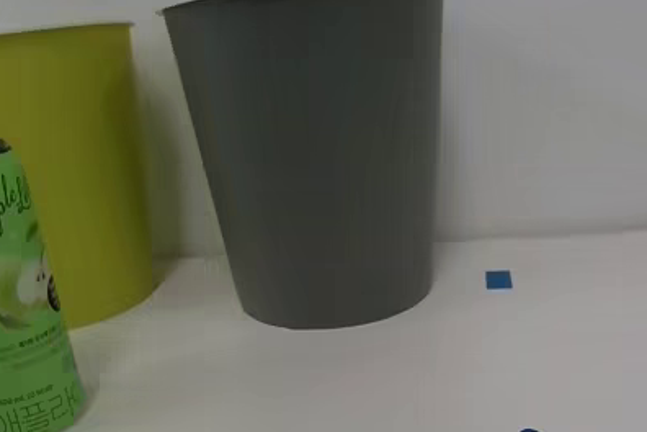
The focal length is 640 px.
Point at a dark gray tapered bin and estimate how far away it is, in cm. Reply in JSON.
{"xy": [319, 139], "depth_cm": 40.6}
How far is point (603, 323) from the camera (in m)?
0.413
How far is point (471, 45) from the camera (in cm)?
54.3
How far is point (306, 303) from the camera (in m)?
0.456
